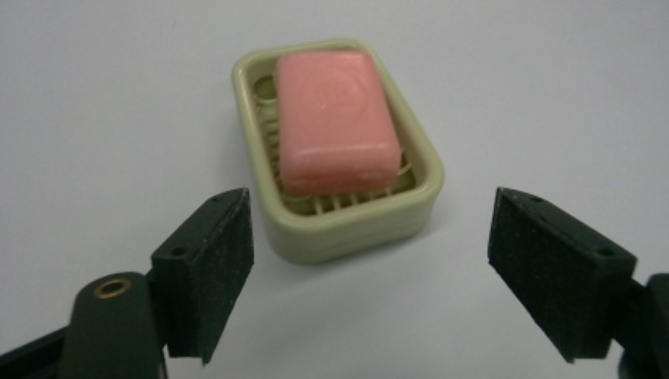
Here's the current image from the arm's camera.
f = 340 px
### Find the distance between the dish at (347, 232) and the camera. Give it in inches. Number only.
5.9

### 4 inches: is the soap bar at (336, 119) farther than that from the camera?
yep

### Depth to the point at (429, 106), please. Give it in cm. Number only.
22.6

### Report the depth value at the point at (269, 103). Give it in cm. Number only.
19.8

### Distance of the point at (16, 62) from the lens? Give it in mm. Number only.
232

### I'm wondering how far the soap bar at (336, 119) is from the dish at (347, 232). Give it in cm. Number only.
5.0

